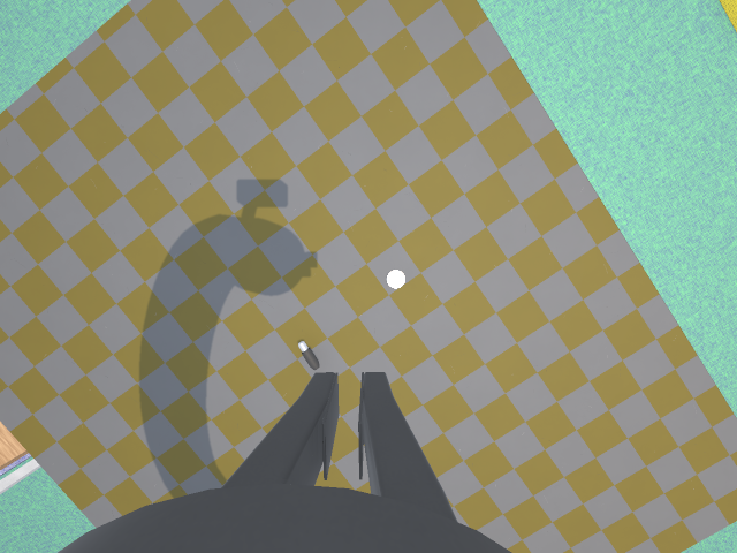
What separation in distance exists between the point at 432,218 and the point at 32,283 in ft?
1.847

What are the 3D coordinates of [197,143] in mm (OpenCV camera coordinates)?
(-225, -175, 402)

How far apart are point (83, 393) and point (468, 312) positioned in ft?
1.862

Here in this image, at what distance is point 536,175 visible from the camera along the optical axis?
400mm

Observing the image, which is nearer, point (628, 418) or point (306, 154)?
point (306, 154)

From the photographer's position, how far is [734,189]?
126.1 cm

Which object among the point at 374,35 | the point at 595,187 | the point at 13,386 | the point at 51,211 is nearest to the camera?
the point at 374,35

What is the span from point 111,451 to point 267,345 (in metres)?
0.293

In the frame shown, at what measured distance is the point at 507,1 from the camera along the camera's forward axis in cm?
119.1

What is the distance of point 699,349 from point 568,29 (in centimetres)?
146.4

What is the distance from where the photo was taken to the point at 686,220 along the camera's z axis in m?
1.278

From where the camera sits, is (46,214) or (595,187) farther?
(595,187)

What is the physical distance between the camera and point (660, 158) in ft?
4.104

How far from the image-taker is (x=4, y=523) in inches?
58.98

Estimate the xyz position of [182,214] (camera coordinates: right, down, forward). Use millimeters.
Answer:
(-252, -83, 413)

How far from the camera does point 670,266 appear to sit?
1.302 m

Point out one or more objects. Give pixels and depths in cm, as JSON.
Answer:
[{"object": "plug", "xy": [309, 355], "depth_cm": 41.9}, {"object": "coin", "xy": [395, 279], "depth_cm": 41.7}]

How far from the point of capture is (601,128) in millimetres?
1241
